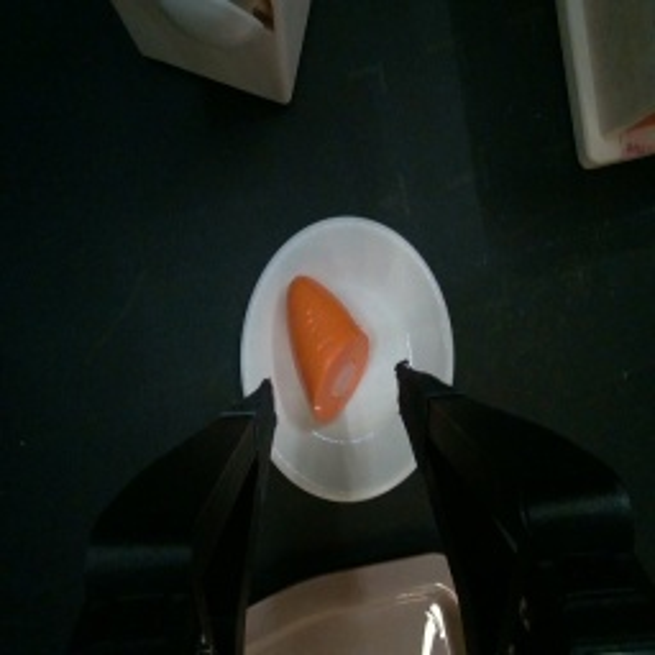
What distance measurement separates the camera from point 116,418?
20.5 cm

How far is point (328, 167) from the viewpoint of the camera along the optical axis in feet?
0.690

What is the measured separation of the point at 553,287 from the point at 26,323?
277 millimetres

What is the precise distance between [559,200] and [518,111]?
4.2cm

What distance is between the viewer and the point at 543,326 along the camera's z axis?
21.3cm

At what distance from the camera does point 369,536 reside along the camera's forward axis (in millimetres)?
208

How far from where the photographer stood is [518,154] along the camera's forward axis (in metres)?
0.213

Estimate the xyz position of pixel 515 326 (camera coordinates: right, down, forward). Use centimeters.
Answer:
(9.9, -0.2, 21.3)

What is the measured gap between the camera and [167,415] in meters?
0.206

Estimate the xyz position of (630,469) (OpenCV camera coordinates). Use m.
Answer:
(0.163, 0.056, 0.214)

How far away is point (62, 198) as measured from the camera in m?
0.206

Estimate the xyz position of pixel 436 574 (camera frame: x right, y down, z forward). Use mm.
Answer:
(50, 86, 187)

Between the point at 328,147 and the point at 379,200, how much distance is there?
0.034 meters

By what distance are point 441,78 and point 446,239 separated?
0.214 ft

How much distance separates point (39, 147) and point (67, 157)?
0.015m

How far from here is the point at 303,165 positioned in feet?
0.688

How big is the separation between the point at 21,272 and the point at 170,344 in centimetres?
8.2

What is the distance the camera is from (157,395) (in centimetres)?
20.6
